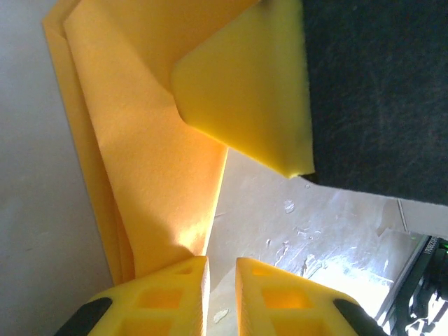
Tell me whether the paper near (140, 154) is above or below the gripper axis in the wrist view, and how far. Answer in mm. Digits only. Positive means down.
-43

